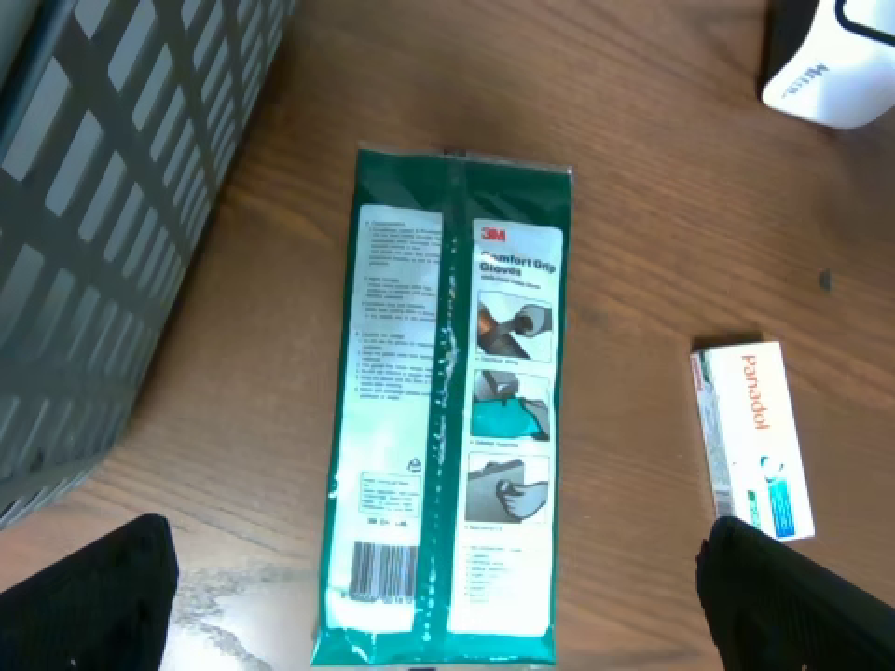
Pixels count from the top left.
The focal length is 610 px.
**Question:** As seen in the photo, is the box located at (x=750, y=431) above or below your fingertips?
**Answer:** Above

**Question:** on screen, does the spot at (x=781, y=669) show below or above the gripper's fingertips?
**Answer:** Below

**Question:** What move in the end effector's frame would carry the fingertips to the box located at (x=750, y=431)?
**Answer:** Right: 195 mm, then down: 144 mm, then forward: 238 mm

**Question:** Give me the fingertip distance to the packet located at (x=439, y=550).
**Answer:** 255 mm

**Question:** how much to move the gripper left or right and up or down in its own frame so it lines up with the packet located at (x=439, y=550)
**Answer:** Right: 3 mm, then down: 182 mm

